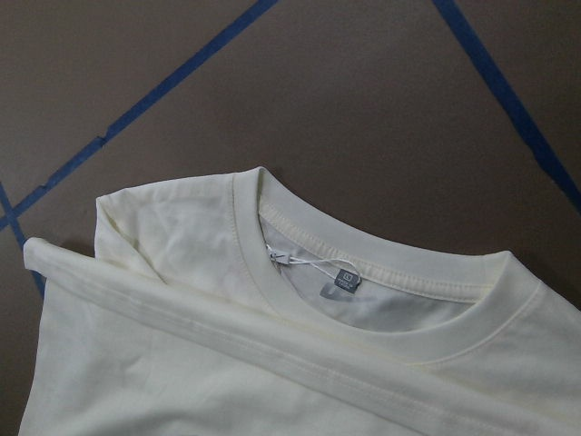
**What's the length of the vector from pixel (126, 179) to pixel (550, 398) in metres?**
0.324

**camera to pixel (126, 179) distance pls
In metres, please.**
0.335

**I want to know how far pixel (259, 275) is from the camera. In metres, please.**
0.298

